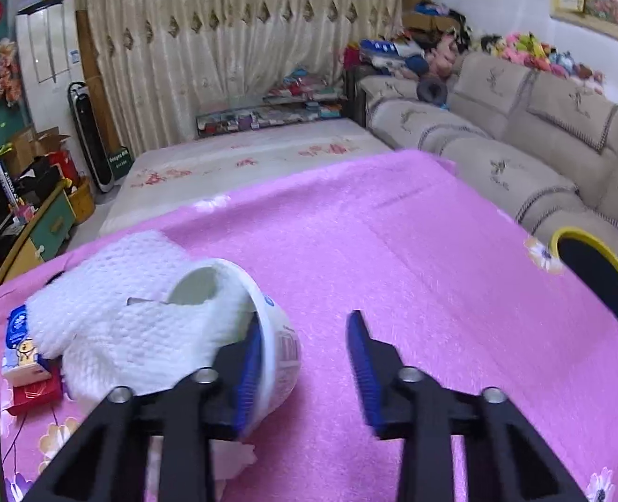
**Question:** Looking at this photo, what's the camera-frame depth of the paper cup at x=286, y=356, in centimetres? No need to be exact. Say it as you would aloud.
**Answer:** Eleven centimetres.

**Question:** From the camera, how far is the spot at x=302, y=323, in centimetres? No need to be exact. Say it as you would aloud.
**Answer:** Twenty centimetres.

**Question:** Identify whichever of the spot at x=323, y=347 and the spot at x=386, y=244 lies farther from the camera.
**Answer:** The spot at x=386, y=244.

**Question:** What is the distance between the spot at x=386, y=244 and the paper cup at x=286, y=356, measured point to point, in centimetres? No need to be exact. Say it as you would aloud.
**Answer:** Seventeen centimetres.

